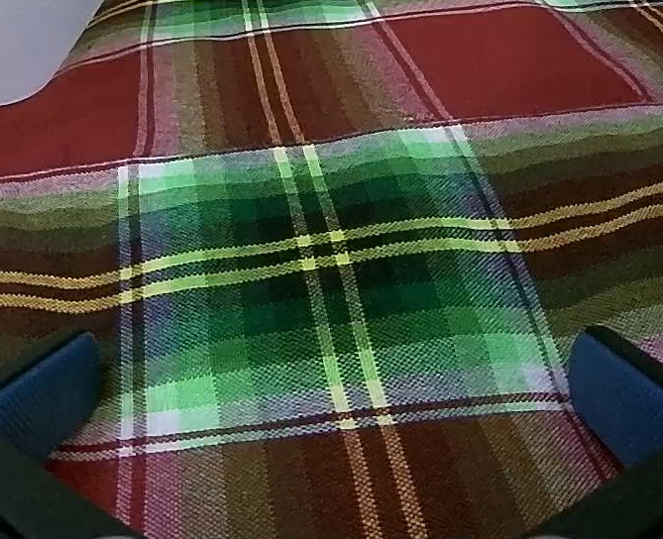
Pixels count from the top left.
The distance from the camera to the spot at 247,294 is 16 centimeters.
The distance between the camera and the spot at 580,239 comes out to 17 centimeters.
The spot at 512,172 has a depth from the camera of 19 centimeters.
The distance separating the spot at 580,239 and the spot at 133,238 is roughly 11 centimeters.
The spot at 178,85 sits 23 centimeters from the camera.
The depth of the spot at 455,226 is 17 centimeters.
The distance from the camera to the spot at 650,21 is 26 centimeters.
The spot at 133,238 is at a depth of 18 centimeters.
